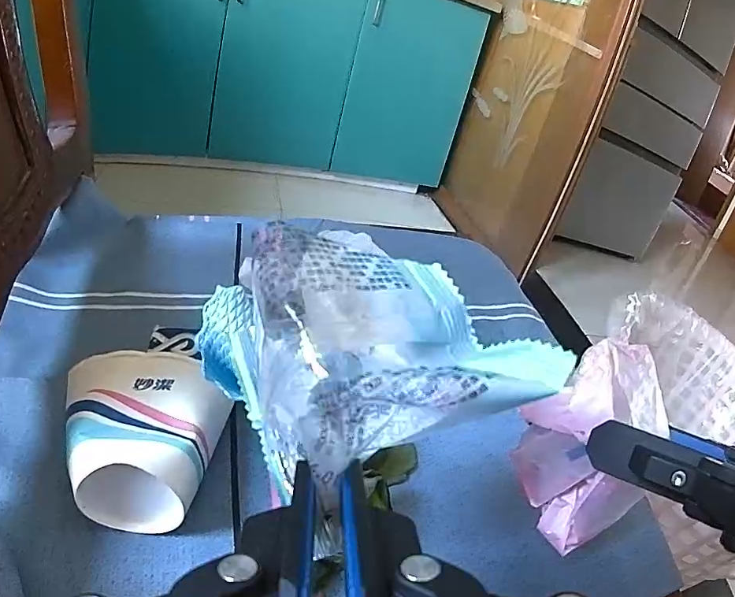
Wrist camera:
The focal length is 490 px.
Query: Is it the striped paper cup at [131, 446] or the blue seat cloth at [68, 297] that's farther from the camera?
A: the striped paper cup
B: the blue seat cloth
Result: B: the blue seat cloth
Query: Estimate how far the blue seat cloth at [68, 297] lies from the striped paper cup at [131, 446] in the physical scene.
A: 12.6 inches
B: 7.2 inches
Result: B: 7.2 inches
Query: point [332, 445] or point [577, 278] nearer to camera
A: point [332, 445]
B: point [577, 278]
Result: A: point [332, 445]
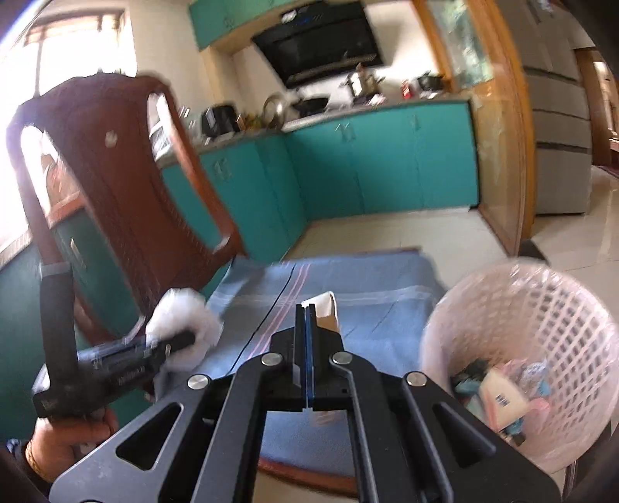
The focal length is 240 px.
Query: Is it point [176, 283] or point [449, 310] that's farther from the camera?
A: point [176, 283]
B: point [449, 310]
Result: A: point [176, 283]
Query: Estimate how far point [438, 144] lies from point [176, 283] in the physical scene.
A: 154.8 inches
B: 96.3 inches
C: 37.3 inches
D: 59.9 inches
Result: D: 59.9 inches
Query: point [249, 370] or point [185, 265] nearer to camera
A: point [249, 370]
B: point [185, 265]
Result: A: point [249, 370]
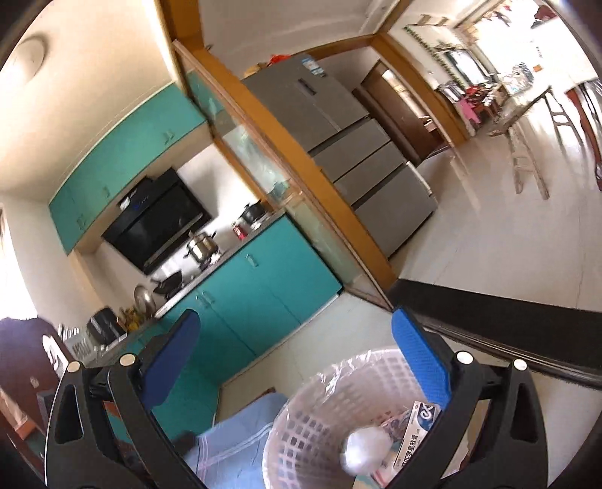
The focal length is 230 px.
Query: Is it point [410, 384] or point [127, 148] that's farther from the camera?
A: point [410, 384]
B: point [127, 148]
Result: B: point [127, 148]
Query: Estimate how far point [307, 227] lies from point [410, 384] in the physical scene.
A: 18.5 inches
B: 30.2 inches
C: 49.5 inches
Result: C: 49.5 inches
Query: point [494, 213] or point [224, 145] nearer to camera
A: point [224, 145]
B: point [494, 213]
Result: B: point [494, 213]
